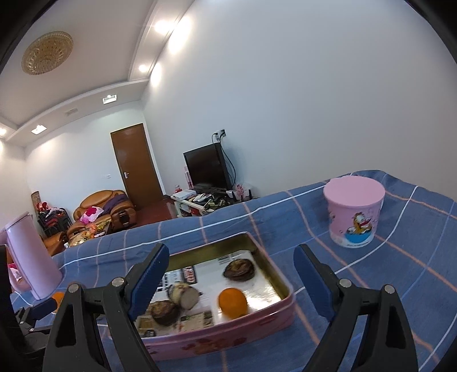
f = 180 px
The physical width of the dark round fruit located at <239, 269> comes out to 43mm.
Straight-line distance, the dark round fruit located at <239, 269> to the pink tin box located at <223, 340>: 109mm.
Of the dark round fruit located at <239, 269> and the pink tin box located at <223, 340>, the one farther from the camera is the dark round fruit.
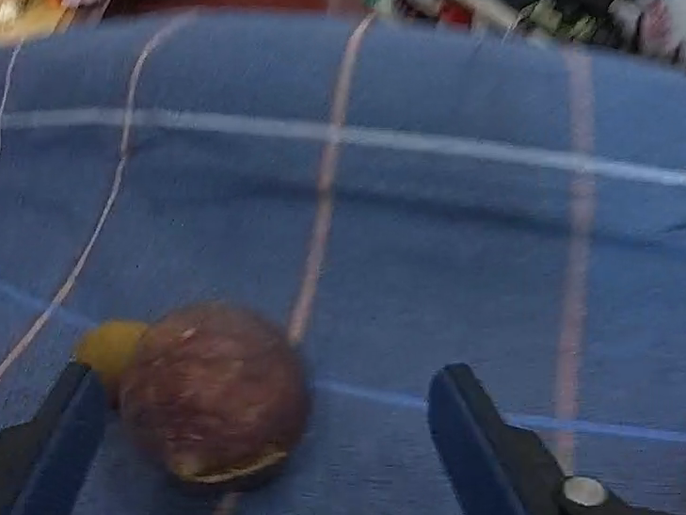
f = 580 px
The physical width of the brown fruit located at <217, 394> comes out to 45mm.
Straight-line distance, the desk located at <540, 250> to the brown fruit located at <217, 394>: 120mm.
Of the brown fruit located at <217, 394> and the desk located at <540, 250>, the one farther from the camera is the desk.
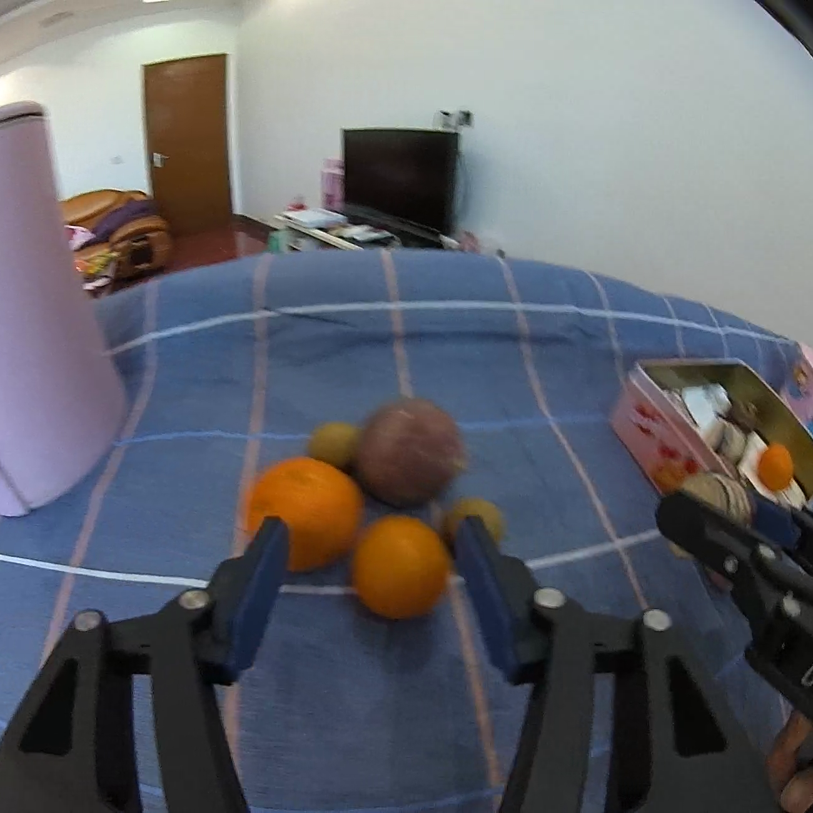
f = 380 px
The physical width of the round purple-brown fruit located at <409, 451> comes out to 46mm.
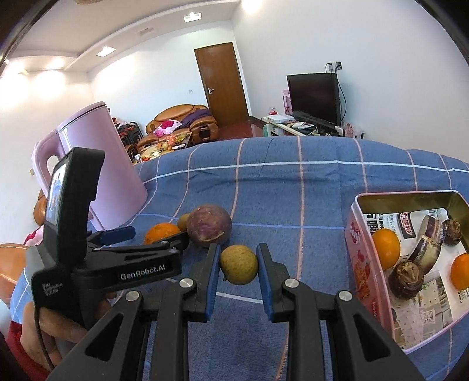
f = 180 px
The physical width of the small yellow-green fruit located at <239, 264> comes out to 22mm.
